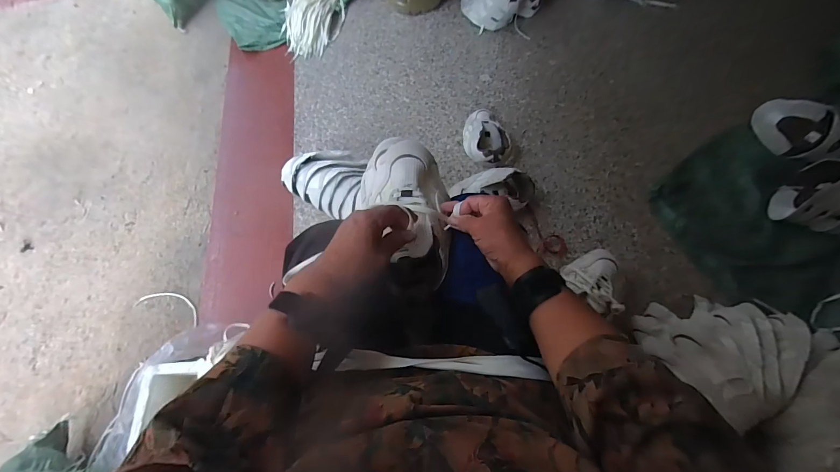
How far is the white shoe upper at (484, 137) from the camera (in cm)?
105.7
